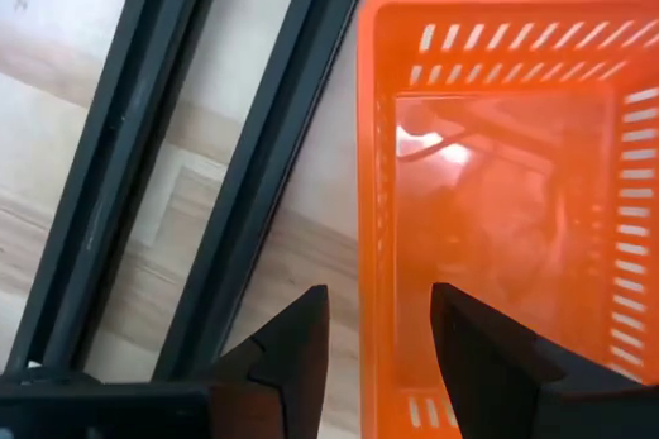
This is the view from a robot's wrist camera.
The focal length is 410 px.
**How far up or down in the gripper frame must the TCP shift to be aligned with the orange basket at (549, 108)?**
1.8 inches up

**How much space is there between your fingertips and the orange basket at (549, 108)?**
4.4 inches

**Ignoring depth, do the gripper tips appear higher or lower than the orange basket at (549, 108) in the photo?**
lower

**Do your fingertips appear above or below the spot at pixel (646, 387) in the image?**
above

